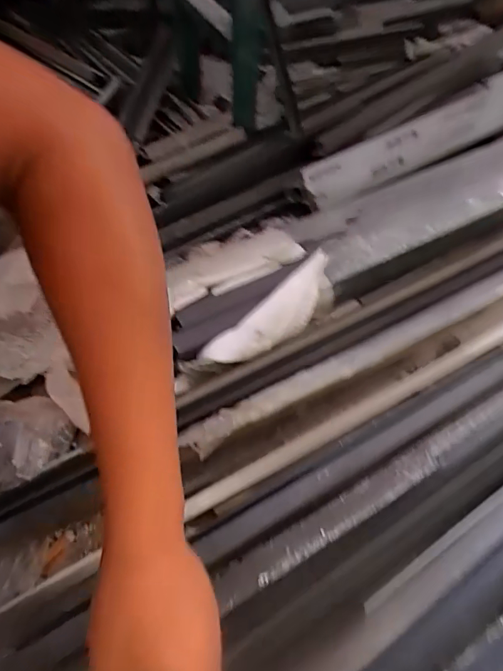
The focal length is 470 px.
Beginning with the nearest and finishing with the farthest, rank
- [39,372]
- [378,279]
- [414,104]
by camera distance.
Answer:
[39,372] → [378,279] → [414,104]

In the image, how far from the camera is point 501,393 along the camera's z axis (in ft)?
1.86

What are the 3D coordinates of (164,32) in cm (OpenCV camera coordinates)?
(-16.9, -59.1, 96.1)

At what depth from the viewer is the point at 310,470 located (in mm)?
507

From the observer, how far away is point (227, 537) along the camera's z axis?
456mm

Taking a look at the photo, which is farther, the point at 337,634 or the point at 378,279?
the point at 378,279

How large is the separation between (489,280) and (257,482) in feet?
1.37

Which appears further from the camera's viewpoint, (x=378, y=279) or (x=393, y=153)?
(x=393, y=153)

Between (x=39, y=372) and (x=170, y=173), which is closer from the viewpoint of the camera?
(x=39, y=372)

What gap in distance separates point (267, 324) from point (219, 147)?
379 mm

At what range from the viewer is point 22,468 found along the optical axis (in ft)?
1.63

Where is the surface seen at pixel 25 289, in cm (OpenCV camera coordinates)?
(-26.7, -5.3, 57.1)

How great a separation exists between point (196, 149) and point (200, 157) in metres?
0.01

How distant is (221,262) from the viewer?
1.995 feet

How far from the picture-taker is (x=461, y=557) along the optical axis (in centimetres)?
41.9

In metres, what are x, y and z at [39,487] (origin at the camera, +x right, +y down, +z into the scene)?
(-0.218, 0.158, 0.484)

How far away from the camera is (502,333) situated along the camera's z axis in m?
0.64

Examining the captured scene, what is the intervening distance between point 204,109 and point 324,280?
0.54m

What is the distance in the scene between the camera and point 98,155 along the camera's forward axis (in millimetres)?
255

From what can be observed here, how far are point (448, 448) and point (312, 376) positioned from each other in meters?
0.18

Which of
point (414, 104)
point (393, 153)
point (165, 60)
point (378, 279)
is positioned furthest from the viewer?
point (165, 60)

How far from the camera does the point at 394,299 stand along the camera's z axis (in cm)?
62.7

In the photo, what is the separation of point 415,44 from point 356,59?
0.416ft
